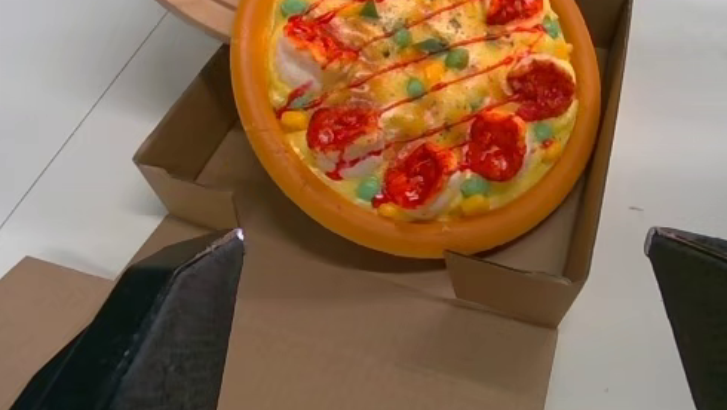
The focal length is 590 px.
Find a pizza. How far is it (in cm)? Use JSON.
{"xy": [422, 79], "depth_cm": 25.3}
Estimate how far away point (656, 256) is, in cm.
9.8
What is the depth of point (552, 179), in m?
0.260
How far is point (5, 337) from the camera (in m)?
0.244
